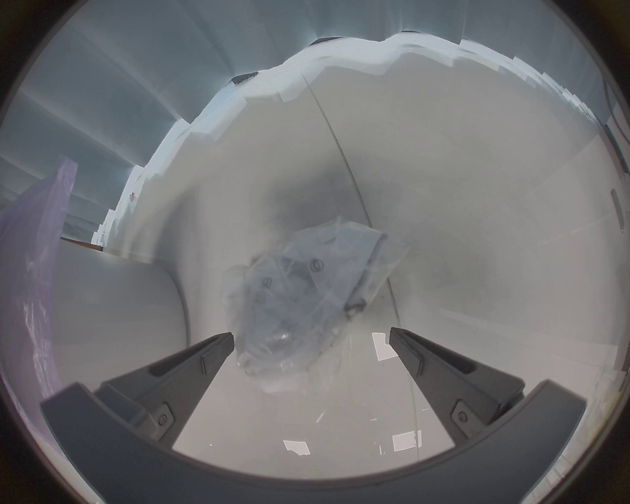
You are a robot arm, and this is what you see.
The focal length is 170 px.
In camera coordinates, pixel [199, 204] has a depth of 220mm.
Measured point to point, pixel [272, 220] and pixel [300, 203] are 36mm apart.
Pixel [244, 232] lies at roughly 190mm from the camera.
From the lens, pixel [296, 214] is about 176mm away.
